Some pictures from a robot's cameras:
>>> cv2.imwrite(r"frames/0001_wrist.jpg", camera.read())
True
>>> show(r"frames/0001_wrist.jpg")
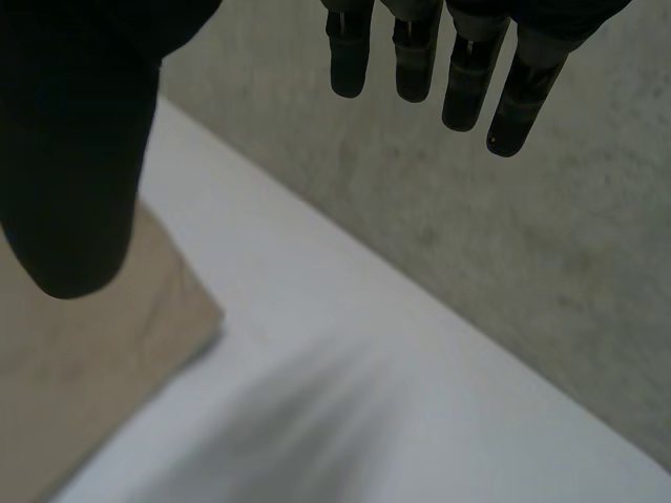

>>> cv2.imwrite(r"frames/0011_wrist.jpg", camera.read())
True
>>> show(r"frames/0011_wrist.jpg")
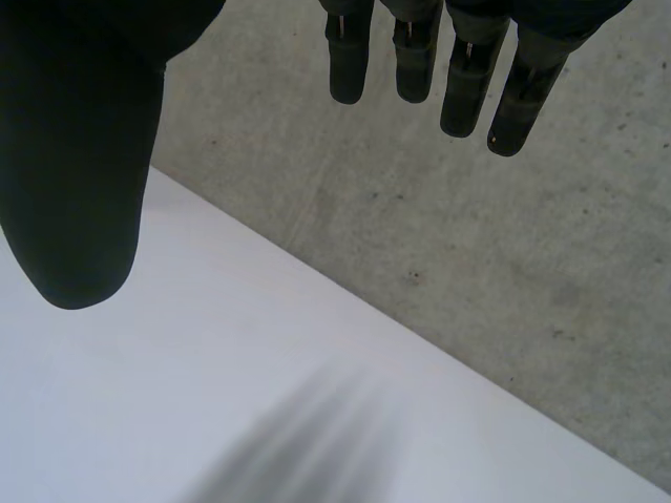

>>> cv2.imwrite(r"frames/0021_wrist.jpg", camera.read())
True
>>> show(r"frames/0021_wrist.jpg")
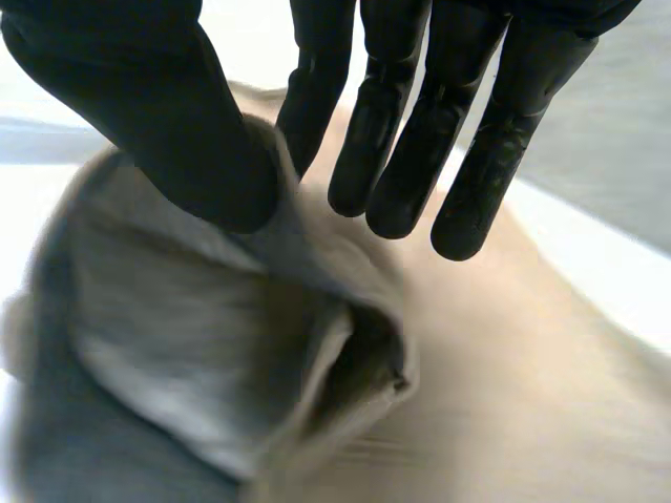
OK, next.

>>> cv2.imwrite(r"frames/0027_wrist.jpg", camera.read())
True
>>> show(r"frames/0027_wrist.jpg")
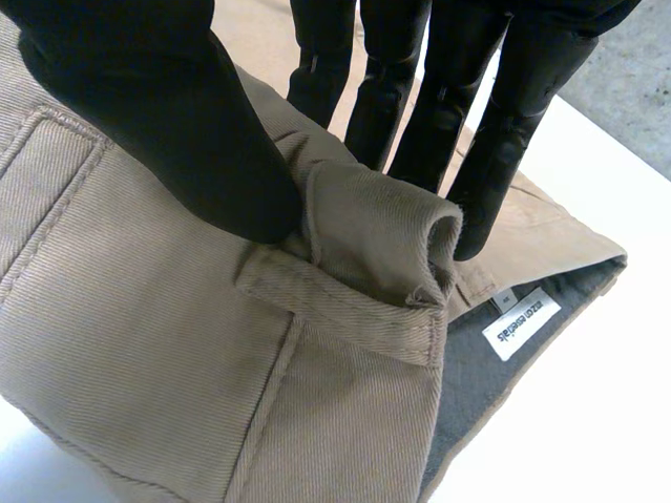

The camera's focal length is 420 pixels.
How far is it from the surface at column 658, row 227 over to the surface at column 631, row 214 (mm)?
37 mm
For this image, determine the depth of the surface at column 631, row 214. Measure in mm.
479 mm
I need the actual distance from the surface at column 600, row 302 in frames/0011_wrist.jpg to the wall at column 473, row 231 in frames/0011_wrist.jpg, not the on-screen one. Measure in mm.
181 mm
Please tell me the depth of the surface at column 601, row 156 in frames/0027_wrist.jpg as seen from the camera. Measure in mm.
538 mm
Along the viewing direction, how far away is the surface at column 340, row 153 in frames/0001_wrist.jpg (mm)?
674 mm
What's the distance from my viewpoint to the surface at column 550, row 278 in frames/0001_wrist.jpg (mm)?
560 mm
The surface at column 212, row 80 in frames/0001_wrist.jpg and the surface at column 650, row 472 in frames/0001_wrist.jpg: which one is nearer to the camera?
The surface at column 650, row 472 in frames/0001_wrist.jpg
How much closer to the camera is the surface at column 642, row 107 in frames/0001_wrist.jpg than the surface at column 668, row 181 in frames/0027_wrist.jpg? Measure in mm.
77 mm
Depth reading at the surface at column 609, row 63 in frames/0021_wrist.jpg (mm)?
596 mm
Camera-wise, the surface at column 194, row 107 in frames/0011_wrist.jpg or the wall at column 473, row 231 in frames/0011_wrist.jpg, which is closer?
The wall at column 473, row 231 in frames/0011_wrist.jpg
